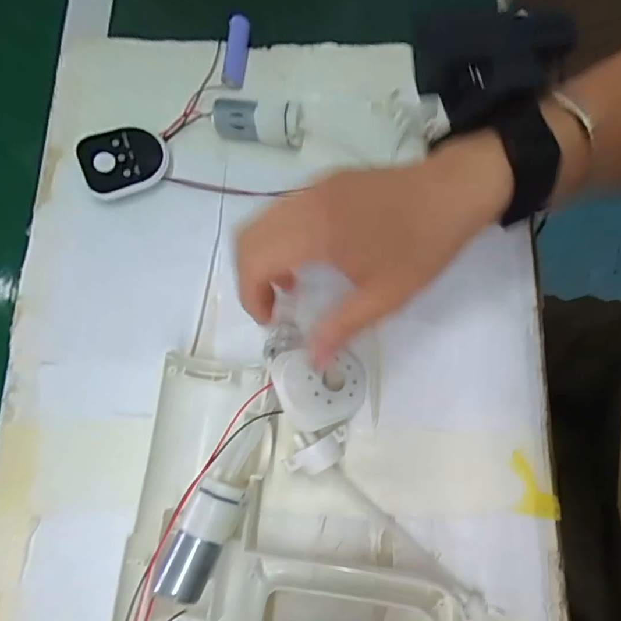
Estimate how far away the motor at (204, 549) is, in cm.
22.9
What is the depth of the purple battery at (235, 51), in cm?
32.4
